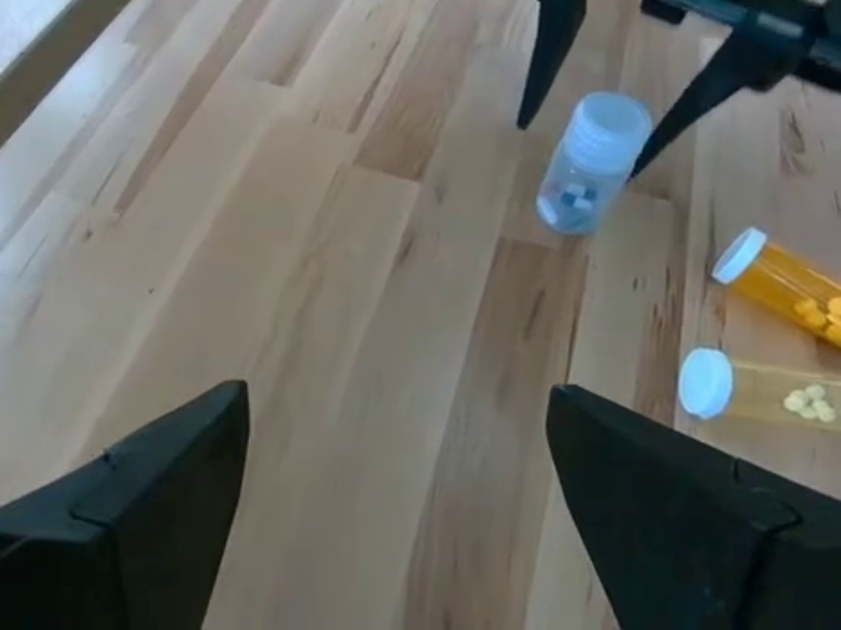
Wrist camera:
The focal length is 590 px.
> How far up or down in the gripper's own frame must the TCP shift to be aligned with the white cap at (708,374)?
down 4.6 centimetres
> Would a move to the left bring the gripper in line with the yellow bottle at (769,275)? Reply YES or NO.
NO
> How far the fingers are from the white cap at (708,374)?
around 17.3 centimetres
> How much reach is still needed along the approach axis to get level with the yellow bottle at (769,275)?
around 14.6 centimetres
